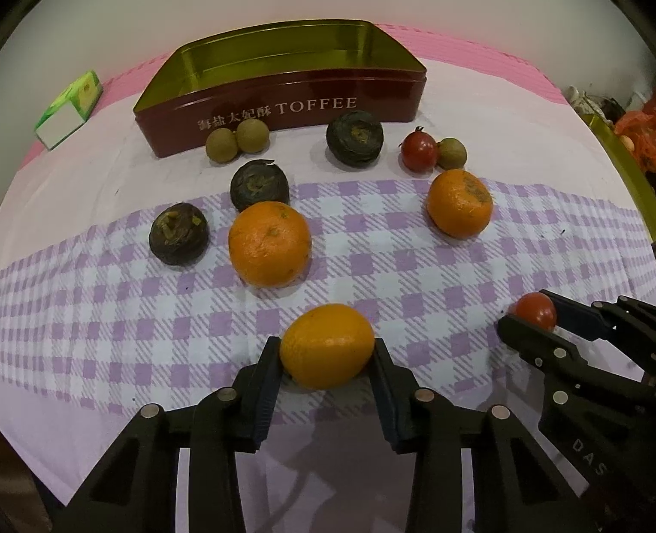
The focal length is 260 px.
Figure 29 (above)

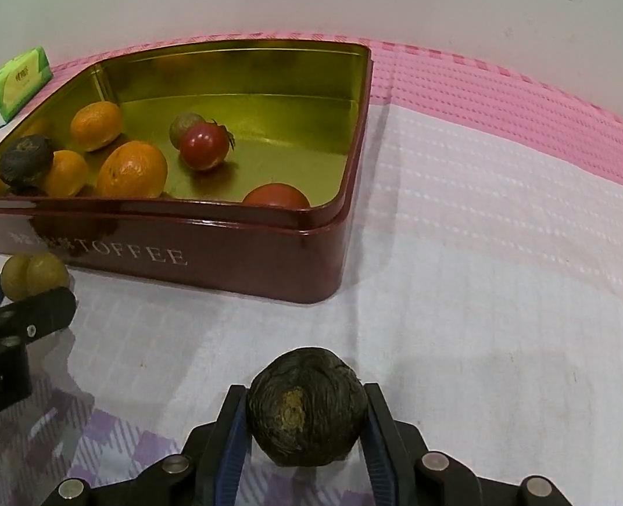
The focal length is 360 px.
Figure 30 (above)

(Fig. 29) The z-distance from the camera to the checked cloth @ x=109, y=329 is 123mm.
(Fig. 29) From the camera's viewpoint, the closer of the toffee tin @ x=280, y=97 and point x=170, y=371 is point x=170, y=371.
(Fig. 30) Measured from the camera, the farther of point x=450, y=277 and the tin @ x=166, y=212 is point x=450, y=277.
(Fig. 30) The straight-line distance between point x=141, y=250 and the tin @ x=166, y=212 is 31mm.
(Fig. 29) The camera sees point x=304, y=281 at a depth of 140mm.
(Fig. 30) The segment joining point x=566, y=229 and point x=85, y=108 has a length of 339mm.
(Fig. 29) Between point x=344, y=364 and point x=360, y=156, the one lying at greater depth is point x=360, y=156.
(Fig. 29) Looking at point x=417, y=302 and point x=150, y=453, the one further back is point x=417, y=302.
